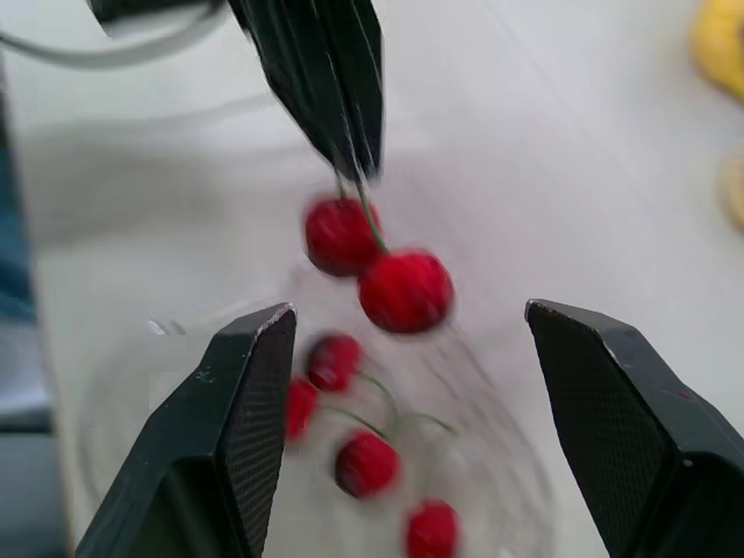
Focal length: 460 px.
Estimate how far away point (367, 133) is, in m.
0.114
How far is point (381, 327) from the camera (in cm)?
13.0
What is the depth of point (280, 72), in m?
0.113
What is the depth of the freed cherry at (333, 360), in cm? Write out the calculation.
Physical size ≈ 3.0 cm
Endpoints: (320, 388), (347, 335)
Apparent size = √((347 - 320)² + (388 - 335)²) = 59 px
Depth = focal length · physical size / apparent size = 460 · 3.0 / 59 = 23.4 cm
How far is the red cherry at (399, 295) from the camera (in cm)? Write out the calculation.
Physical size ≈ 2.6 cm
Endpoints: (365, 313), (446, 272)
Apparent size = √((446 - 365)² + (313 - 272)²) = 91 px
Depth = focal length · physical size / apparent size = 460 · 2.6 / 91 = 13.1 cm
